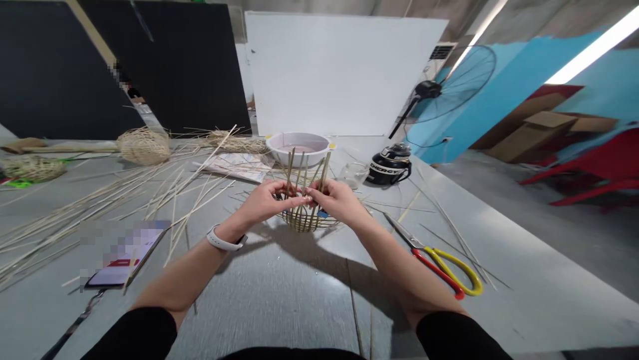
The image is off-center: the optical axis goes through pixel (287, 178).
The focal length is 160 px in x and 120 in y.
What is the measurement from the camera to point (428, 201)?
0.515m

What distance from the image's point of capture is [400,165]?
507mm

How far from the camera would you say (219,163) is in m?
0.693

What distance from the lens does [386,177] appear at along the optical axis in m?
0.552

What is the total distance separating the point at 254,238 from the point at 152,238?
239mm

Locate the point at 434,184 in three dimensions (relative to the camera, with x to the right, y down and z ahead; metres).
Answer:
(0.561, 0.030, 0.598)

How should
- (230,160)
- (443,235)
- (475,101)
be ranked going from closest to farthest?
(443,235), (230,160), (475,101)

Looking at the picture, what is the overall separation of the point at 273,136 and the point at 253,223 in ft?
1.945

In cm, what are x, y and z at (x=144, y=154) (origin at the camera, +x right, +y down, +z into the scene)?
(-55.6, -12.1, 60.4)

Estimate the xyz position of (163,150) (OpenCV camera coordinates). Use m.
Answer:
(-0.506, -0.150, 0.636)

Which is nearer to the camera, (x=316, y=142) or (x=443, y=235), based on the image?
(x=443, y=235)

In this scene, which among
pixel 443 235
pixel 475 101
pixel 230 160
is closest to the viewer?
pixel 443 235

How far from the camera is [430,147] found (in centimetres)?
216.7

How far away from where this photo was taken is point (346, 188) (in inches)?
10.08

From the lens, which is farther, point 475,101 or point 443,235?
point 475,101

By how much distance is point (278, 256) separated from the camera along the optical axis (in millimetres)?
354

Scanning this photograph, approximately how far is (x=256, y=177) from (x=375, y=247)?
18.34 inches

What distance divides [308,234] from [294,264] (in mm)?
91

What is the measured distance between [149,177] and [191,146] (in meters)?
0.286

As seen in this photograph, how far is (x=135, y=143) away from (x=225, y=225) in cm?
60.8

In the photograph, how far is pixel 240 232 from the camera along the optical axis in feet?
0.820

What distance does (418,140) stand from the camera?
6.489 feet
